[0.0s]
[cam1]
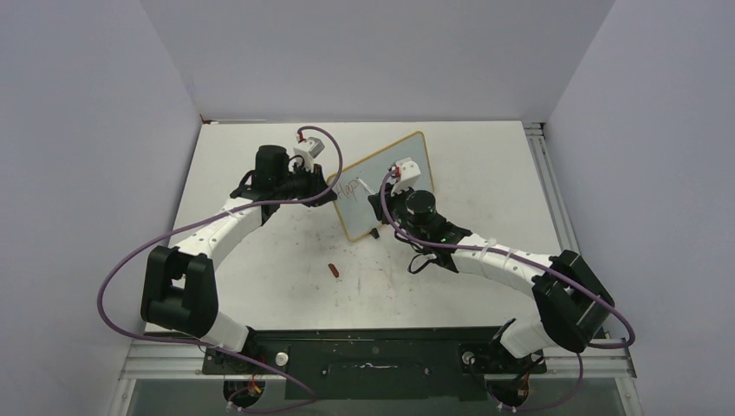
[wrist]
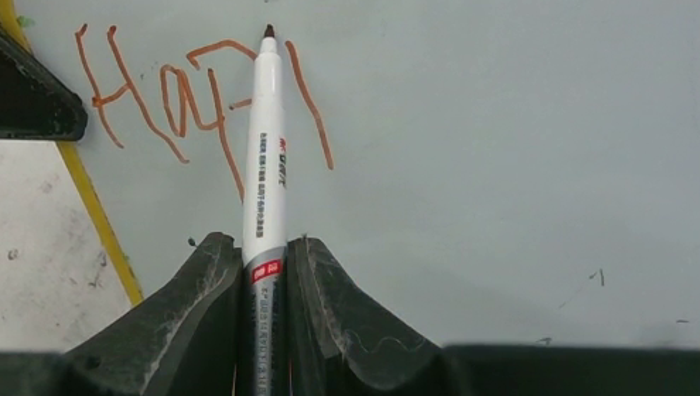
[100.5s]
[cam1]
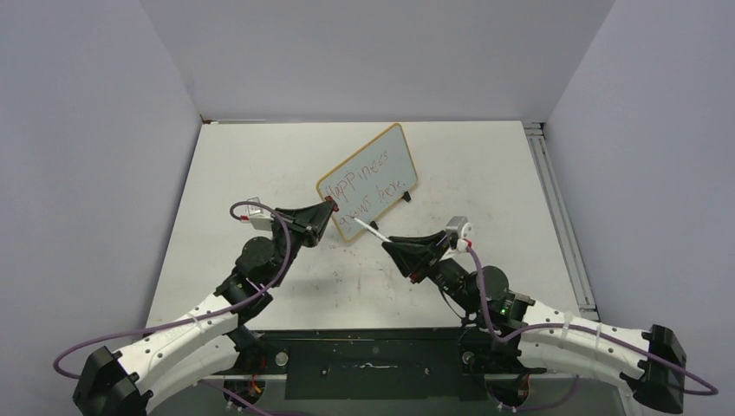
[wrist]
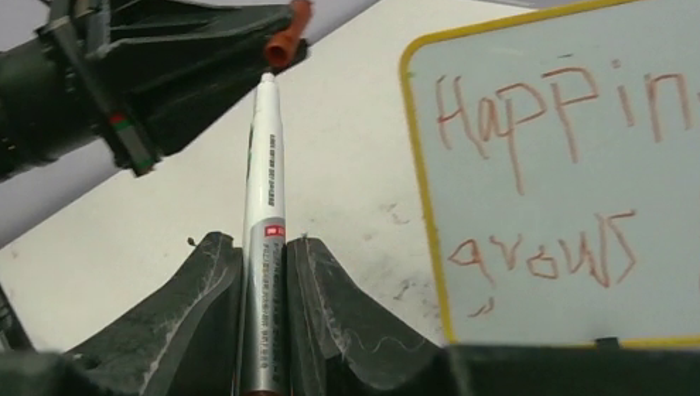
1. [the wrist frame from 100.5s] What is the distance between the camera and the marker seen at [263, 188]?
About 15.4 cm.
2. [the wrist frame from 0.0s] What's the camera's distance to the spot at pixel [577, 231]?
About 23.5 cm.
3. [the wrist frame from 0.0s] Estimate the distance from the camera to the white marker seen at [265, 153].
About 14.3 cm.
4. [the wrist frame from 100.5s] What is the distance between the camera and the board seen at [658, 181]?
About 37.4 cm.
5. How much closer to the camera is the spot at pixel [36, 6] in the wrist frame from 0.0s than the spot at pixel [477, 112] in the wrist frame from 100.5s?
21.2 cm.
